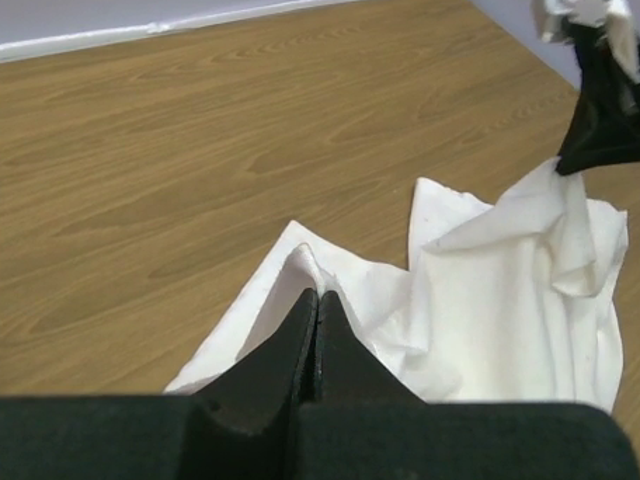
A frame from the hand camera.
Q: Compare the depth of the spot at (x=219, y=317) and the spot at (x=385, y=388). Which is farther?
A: The spot at (x=219, y=317)
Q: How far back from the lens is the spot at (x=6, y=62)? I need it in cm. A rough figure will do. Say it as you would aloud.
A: Fifty-eight centimetres
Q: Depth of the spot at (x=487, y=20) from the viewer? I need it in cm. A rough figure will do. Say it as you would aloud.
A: Eighty-eight centimetres
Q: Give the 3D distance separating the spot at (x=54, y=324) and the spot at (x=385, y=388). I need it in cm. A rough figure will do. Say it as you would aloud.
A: Forty centimetres
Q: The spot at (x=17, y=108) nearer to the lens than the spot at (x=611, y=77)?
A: Nope
